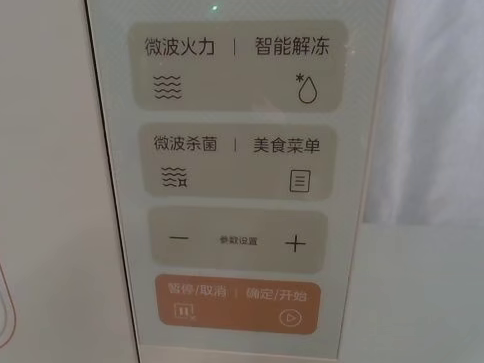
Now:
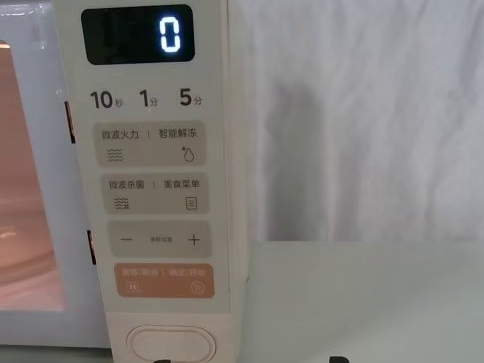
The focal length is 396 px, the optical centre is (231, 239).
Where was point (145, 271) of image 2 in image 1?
[206, 289]
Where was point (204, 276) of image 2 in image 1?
[304, 302]
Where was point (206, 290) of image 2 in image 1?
[304, 323]
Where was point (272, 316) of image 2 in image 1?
[351, 330]
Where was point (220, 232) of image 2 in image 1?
[343, 233]
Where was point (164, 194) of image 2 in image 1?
[253, 163]
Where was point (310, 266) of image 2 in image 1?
[385, 258]
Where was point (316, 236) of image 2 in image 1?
[376, 216]
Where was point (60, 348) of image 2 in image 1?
out of view
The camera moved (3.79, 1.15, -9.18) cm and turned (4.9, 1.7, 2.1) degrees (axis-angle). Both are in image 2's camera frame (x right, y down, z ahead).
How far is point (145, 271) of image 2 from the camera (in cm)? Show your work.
Same point in image 1: (206, 289)
Lens distortion: small
Without the rotation = (206, 289) rotated by (-4.9, -1.7, -2.1) degrees = (196, 325)
Disparity in y = 325 - 271 = 54 px
Pixels from centre = 325 - 239 = 86 px
Depth = (focal length * move down - pixels from centre * move ahead) / disparity = (396 * 1.15 - 86 * (-9.18)) / 54 = (455.4 - (-789.48)) / 54 = 1244.88 / 54 = 23.1 cm
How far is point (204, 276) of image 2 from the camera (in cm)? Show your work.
Same point in image 1: (304, 302)
Lens distortion: small
Without the rotation = (304, 302) rotated by (-4.9, -1.7, -2.1) degrees = (296, 334)
Disparity in x = 296 - 204 = 92 px
Pixels from centre = 296 - 231 = 65 px
Depth = (focal length * move right - pixels from centre * move ahead) / disparity = (396 * 3.79 - 65 * (-9.18)) / 92 = (1500.84 - (-596.7)) / 92 = 2097.54 / 92 = 22.8 cm
